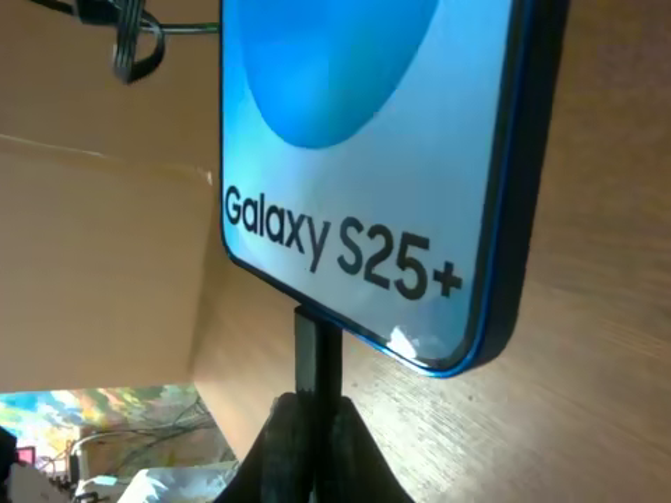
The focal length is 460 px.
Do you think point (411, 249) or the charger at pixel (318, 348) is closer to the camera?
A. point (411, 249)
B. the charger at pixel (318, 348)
A

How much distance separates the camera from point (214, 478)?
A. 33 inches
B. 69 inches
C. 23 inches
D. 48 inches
B

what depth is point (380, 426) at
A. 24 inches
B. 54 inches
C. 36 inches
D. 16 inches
D

